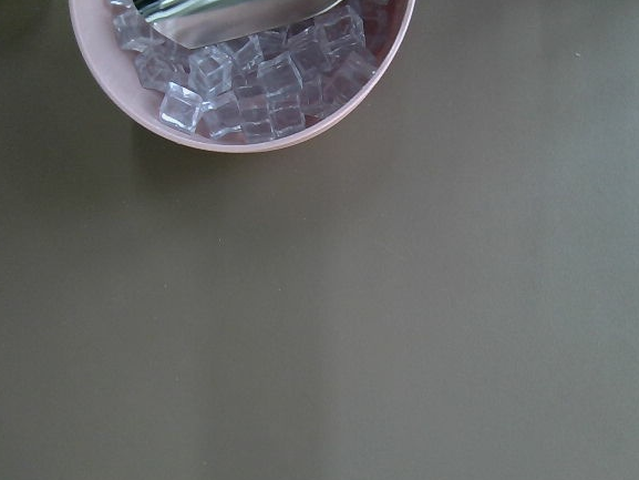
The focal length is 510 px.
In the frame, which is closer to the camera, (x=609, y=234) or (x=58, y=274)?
(x=609, y=234)

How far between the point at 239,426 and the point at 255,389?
0.03 m

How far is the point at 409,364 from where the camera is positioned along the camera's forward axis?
0.37 meters

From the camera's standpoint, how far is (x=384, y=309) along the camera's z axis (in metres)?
0.38

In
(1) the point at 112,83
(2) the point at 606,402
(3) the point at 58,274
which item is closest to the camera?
(1) the point at 112,83

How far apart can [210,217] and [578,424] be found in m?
0.31

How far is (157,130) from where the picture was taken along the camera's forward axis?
0.31 m

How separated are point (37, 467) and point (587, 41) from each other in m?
0.52

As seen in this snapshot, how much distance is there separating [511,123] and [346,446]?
265 mm

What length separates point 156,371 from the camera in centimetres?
38.9

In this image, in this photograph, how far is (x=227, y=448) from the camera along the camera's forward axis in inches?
15.05

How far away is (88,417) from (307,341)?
0.587 ft

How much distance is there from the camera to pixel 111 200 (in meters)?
0.40

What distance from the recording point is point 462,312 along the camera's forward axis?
0.37 m

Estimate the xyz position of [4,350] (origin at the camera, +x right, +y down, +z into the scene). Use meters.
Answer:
(-0.245, 0.086, 0.400)

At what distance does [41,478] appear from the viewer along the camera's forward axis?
0.39m

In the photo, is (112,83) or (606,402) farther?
(606,402)

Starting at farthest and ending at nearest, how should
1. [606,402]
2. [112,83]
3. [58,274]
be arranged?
[58,274] → [606,402] → [112,83]

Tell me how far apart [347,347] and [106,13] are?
0.911 feet

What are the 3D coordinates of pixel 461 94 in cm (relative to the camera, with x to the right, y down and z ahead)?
(10.4, -10.7, 37.6)

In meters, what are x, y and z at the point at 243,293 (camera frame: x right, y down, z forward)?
(-0.057, 0.040, 0.385)

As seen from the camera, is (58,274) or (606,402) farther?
(58,274)

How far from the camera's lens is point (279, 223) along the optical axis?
38.5cm
